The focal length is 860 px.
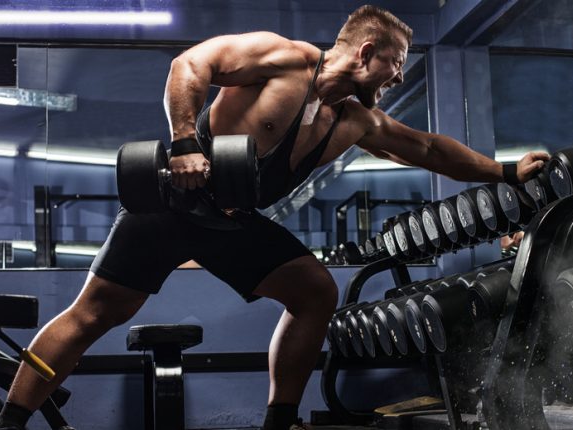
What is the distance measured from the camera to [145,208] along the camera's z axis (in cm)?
220

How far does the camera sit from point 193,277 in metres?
4.39

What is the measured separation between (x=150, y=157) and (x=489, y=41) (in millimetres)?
3076

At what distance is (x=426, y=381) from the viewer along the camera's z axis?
439 cm

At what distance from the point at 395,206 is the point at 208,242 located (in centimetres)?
260

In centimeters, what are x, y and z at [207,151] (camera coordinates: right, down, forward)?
(-23, -18, 249)

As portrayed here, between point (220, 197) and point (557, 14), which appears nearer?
point (220, 197)

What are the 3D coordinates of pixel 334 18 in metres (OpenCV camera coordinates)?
(0.27, -1.09, 4.77)

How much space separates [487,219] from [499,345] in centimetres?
108

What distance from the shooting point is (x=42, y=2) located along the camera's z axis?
4596 millimetres

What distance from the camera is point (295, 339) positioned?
8.12ft

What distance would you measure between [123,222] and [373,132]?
0.87 meters

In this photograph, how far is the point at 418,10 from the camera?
4.75m

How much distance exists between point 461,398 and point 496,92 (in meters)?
1.87

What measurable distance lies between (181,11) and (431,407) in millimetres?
2462

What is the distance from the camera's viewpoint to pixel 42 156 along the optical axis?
4.62m

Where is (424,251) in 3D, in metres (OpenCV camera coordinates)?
(0.60, 0.16, 3.72)

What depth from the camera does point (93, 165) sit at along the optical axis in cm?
469

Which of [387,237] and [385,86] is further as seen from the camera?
[387,237]

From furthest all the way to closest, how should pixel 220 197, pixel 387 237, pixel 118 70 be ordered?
pixel 118 70 > pixel 387 237 > pixel 220 197

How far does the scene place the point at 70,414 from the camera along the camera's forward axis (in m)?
4.20

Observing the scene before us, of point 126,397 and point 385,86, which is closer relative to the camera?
point 385,86

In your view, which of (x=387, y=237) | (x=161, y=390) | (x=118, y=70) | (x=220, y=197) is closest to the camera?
(x=220, y=197)
